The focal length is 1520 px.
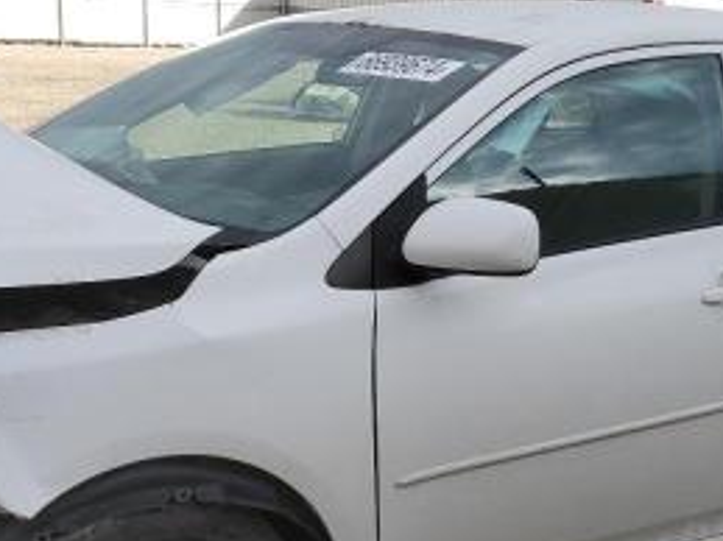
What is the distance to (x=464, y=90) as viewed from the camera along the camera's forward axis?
3.56 m

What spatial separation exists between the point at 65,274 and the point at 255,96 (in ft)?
4.21

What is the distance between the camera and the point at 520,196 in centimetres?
356

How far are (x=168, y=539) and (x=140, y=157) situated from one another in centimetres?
129

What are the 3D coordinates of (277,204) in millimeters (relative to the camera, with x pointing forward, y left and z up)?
(3418, 188, 145)

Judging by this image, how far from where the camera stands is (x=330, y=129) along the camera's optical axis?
3753mm

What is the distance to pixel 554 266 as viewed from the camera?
3532 millimetres

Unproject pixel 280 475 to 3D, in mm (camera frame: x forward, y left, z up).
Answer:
(3110, 167, -422)

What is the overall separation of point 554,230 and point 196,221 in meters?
0.84

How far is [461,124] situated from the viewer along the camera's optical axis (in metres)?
3.48

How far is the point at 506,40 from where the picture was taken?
378 centimetres

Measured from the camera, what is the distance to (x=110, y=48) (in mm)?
42811

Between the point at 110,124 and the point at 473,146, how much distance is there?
47.0 inches

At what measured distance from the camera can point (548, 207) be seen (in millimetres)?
3604

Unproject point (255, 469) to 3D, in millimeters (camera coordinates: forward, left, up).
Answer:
(3092, 217, -408)

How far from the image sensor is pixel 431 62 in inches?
149
